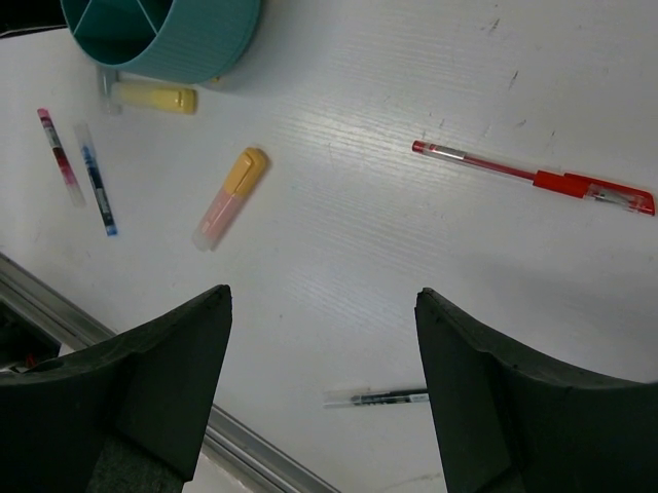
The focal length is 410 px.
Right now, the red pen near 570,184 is 18.2 centimeters from the gripper tips.
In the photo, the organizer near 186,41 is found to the left of the gripper.
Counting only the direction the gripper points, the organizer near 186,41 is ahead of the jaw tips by 21.3 centimeters.
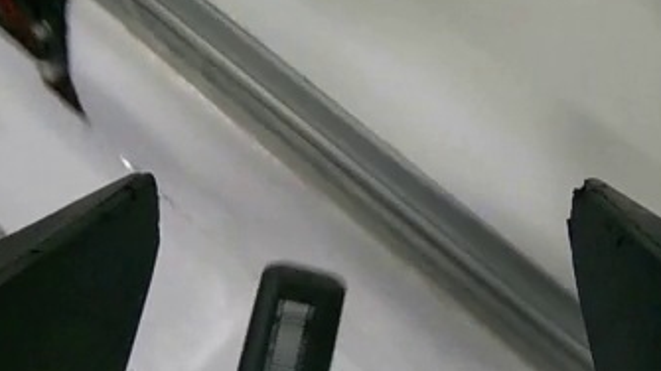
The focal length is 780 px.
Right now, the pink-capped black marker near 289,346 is 8.7 centimeters from the gripper tips.
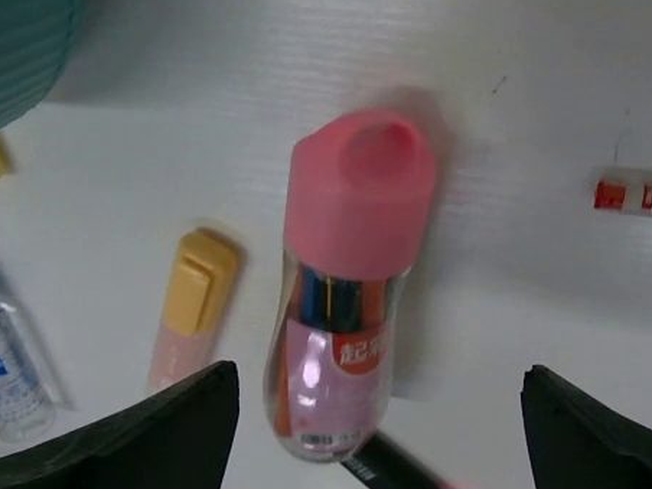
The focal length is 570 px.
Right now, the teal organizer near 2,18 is 12.6 centimeters from the gripper tips.
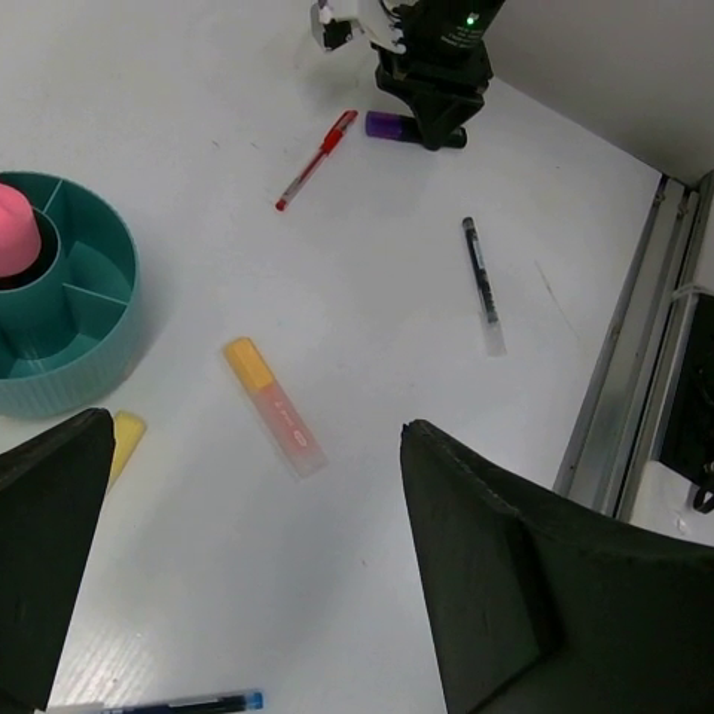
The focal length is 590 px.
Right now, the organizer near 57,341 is 28.8 centimeters from the gripper tips.
